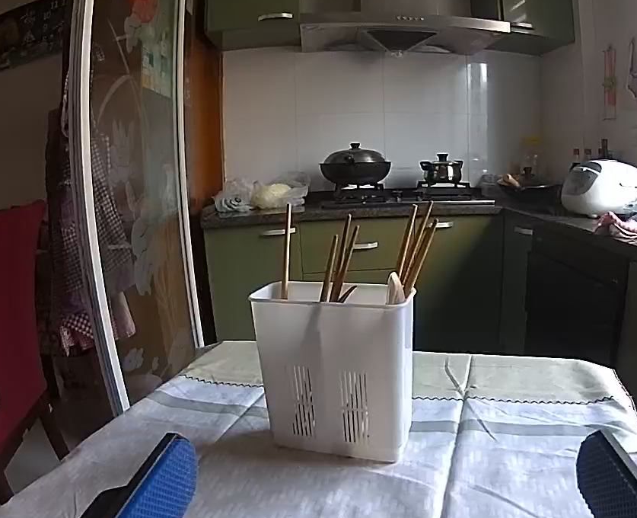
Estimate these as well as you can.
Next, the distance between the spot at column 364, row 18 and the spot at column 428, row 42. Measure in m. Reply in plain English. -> Roughly 0.44 m.
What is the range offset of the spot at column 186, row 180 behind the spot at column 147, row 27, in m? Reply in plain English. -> by 0.46 m
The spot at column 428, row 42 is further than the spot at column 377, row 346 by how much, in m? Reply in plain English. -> Looks like 1.73 m.
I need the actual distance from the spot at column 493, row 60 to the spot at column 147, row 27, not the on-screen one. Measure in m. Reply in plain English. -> Just about 1.84 m.
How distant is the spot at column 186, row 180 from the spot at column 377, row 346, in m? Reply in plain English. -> Around 1.52 m, point to point.
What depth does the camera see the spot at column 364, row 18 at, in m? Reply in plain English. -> Depth: 1.84 m.
